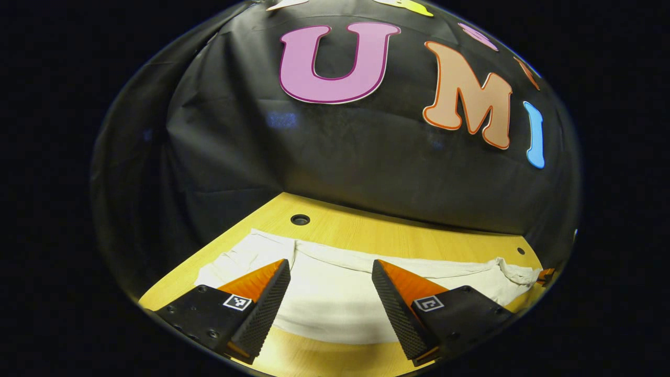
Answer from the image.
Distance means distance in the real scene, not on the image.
- Distance (the point at (262, 300), the point at (449, 295)): 4 inches
- distance from camera to the point at (449, 295): 2 inches
- viewer distance to the point at (297, 308): 8 inches
- the point at (297, 308) → the point at (271, 269) length: 6 inches
